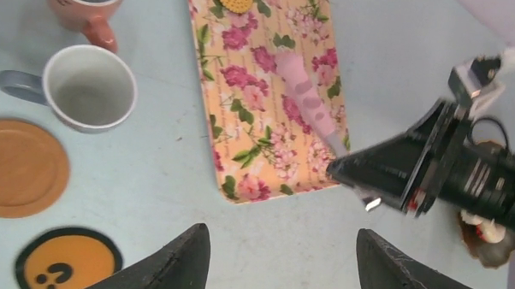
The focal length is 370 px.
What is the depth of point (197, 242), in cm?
12.8
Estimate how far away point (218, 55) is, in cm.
44.9
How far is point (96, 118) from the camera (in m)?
0.363
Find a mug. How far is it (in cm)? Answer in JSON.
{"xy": [84, 86], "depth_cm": 34.9}
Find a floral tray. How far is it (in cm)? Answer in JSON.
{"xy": [273, 156], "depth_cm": 48.5}
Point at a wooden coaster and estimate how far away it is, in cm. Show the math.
Location: (8, 171)
Opposite edges: (7, 120), (7, 217)
Size in the image = 217 - 120 = 97 px
Real size ≈ 8.8 cm
Depth = focal length · real size / size in the image = 370 · 8.8 / 97 = 33.6 cm
